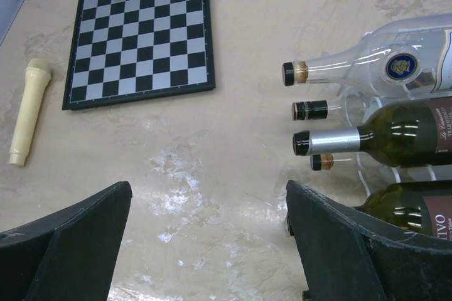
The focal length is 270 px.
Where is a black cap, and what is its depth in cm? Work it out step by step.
Location: (287, 70)
Edges: (288, 62), (288, 85)
Apparent size = 85 - 62 = 23 px
True size ~ 2.7 cm
Distance = focal length * true size / apparent size = 270 * 2.7 / 23 = 31.7 cm
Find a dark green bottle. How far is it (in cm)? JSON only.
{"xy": [424, 207], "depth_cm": 24.4}
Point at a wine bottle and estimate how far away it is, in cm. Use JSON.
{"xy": [408, 62], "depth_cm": 27.8}
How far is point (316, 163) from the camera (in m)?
0.383
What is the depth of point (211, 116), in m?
0.506
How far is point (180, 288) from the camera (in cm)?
41.9
